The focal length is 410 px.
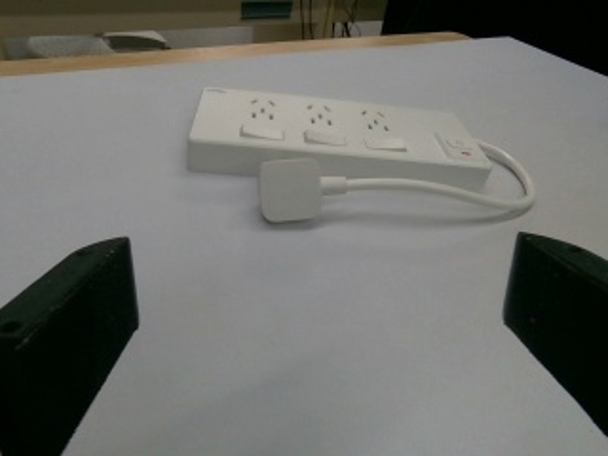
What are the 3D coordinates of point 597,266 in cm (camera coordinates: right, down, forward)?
(5.6, 0.7, 8.2)

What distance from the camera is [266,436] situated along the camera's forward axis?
0.514 ft

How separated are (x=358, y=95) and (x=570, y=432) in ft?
1.077

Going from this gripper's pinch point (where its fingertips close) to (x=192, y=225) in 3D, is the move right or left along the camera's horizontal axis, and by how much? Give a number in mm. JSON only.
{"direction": "left", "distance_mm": 68}

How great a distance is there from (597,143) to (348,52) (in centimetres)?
28.6

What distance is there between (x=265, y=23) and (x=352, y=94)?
1299 millimetres

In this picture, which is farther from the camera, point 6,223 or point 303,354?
point 6,223

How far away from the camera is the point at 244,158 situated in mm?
276

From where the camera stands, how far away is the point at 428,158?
29.2 centimetres

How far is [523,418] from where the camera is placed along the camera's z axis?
0.181 metres

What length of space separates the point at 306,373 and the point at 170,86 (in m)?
0.302

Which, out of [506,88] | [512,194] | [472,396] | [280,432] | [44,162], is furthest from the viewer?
[506,88]

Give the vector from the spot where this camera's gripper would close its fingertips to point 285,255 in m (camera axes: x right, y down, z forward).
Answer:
(-0.013, 0.008, 0.119)

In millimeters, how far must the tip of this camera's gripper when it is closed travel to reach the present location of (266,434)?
86

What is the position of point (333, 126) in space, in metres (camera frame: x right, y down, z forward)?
(0.021, -0.075, 0.307)

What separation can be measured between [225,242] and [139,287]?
0.054 meters

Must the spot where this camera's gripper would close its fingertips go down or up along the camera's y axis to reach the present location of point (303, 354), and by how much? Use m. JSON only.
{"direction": "down", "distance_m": 0.049}

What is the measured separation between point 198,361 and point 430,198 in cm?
19.8

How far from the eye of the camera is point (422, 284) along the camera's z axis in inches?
9.18

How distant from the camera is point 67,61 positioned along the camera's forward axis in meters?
0.432

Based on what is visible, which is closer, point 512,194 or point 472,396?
point 472,396

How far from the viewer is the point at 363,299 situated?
217mm

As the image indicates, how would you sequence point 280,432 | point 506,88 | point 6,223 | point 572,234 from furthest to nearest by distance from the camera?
point 506,88 → point 572,234 → point 6,223 → point 280,432

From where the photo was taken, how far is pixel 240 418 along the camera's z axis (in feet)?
0.524

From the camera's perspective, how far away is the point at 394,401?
17.7 centimetres

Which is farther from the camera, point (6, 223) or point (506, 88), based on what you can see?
point (506, 88)

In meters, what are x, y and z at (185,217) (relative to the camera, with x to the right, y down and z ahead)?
(-0.071, -0.006, 0.243)
